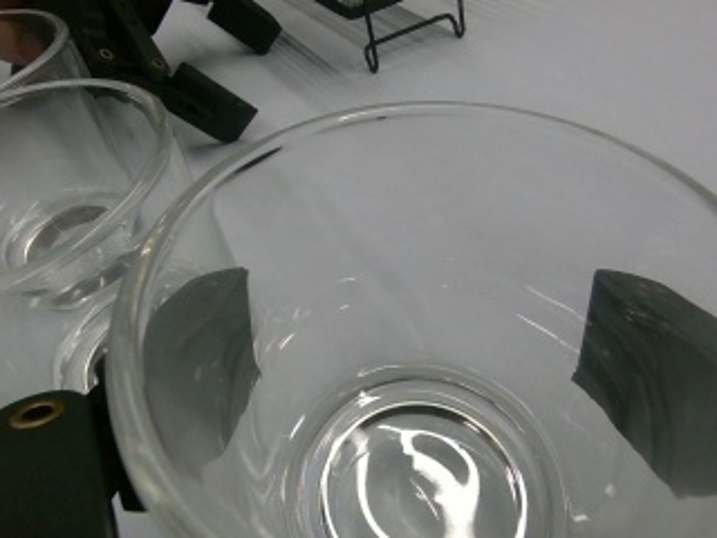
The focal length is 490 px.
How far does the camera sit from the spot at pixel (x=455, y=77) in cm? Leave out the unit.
26.7
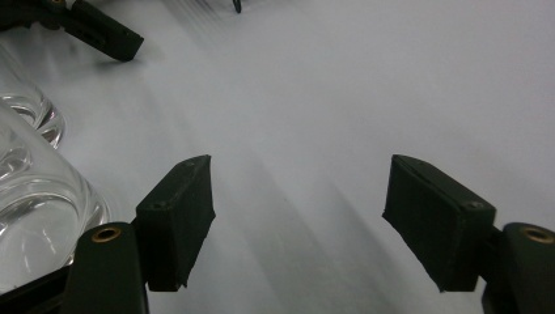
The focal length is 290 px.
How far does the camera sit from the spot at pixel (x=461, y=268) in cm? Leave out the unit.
6.8
